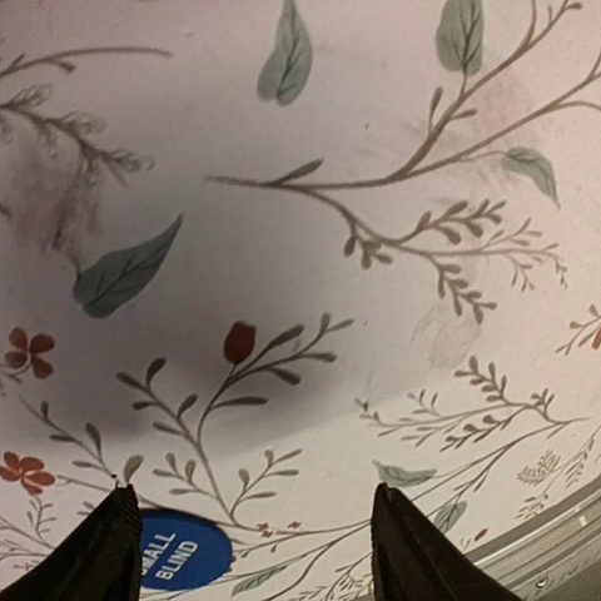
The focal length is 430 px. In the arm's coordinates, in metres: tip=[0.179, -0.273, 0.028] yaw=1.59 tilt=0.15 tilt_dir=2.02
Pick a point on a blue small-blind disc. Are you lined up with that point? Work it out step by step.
Blue small-blind disc: at (178, 551)
Spot straight below the gripper: (244, 443)
Offset right in the image ≈ -0.026 m
Offset up in the image ≈ -0.053 m
Image right, in the arm's axes = (cos(yaw), sin(yaw)) = (cos(1.59), sin(1.59)) = (-0.019, 1.000)
Image up, in the arm's axes = (-sin(yaw), cos(yaw)) = (-1.000, -0.019)
Move = offset right · image right + offset up · image up = -0.026 · (-0.019, 1.000) + (-0.053) · (-1.000, -0.019) = (0.053, -0.025) m
Target = tip + move = (0.179, -0.273) + (0.053, -0.025) = (0.232, -0.298) m
Length of the move = √(0.053² + (-0.025)²) = 0.059 m
Lined up (within 0.02 m)? 0.059 ≥ 0.02, so no
